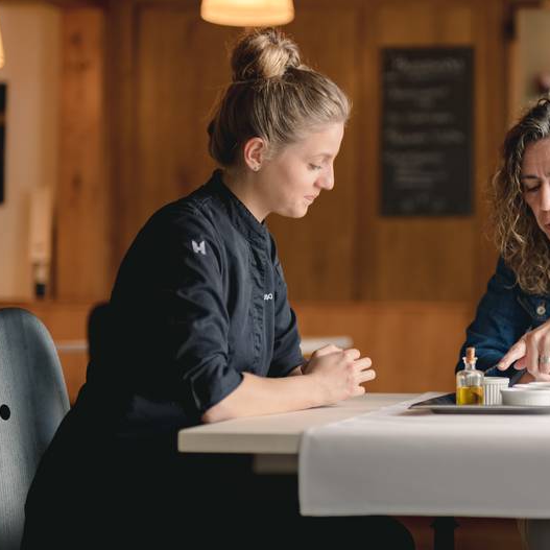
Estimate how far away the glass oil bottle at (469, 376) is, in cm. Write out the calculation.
Edges: (469, 347), (469, 405)
Real size ≈ 10.2 cm
Size in pixels = 405 − 347 = 58 px
Focal length ≈ 1170 px
Depth = focal length × real size ÷ size in pixels = 1170 × 10.2 ÷ 58 = 205.8 cm
